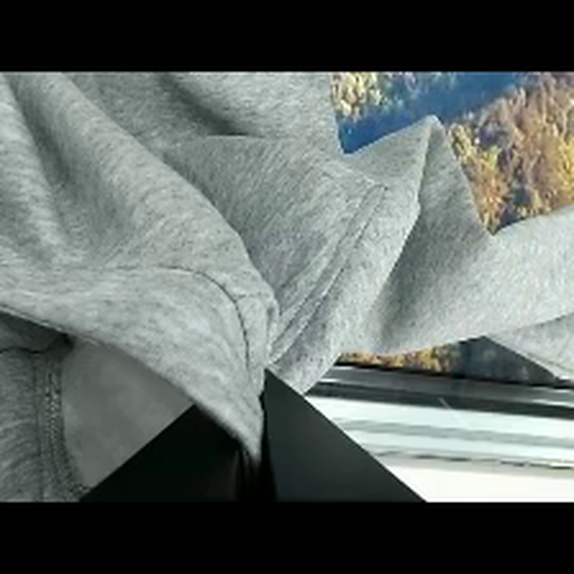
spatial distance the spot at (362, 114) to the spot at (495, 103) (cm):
8
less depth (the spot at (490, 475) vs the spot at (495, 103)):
spot at (495, 103)
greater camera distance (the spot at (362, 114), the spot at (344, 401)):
spot at (344, 401)
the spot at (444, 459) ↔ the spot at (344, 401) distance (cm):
9
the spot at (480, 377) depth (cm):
40
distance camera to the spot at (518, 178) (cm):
36
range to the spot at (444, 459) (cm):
41
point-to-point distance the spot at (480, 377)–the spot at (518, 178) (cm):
13
